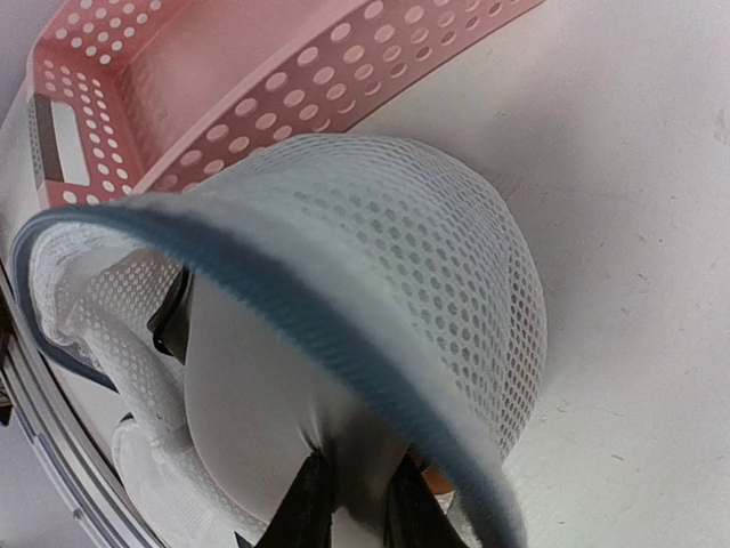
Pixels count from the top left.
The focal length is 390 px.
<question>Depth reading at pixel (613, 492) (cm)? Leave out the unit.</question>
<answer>14.6</answer>
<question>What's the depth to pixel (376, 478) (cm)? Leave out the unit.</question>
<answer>8.0</answer>
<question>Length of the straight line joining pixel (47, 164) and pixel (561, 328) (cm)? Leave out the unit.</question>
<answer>27.5</answer>
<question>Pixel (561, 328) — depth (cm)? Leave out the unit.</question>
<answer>16.1</answer>
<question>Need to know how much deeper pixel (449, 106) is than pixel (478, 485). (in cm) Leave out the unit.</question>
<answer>10.6</answer>
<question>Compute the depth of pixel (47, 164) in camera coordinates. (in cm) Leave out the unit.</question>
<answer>16.1</answer>
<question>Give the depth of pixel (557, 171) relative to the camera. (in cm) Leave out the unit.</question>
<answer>16.4</answer>
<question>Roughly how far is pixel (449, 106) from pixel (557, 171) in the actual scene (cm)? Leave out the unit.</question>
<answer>6.2</answer>
